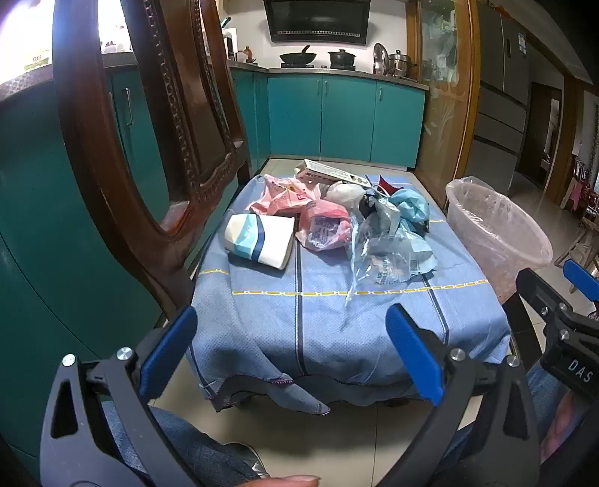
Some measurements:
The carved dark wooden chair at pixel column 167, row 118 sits 0.230m from the camera.
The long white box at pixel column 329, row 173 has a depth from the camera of 0.384m.
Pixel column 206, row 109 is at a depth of 0.363m.
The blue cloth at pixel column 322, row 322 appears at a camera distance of 0.256m.
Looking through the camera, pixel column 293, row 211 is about 0.368m away.
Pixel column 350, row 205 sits 0.368m from the camera.
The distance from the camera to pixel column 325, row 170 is 0.386m.
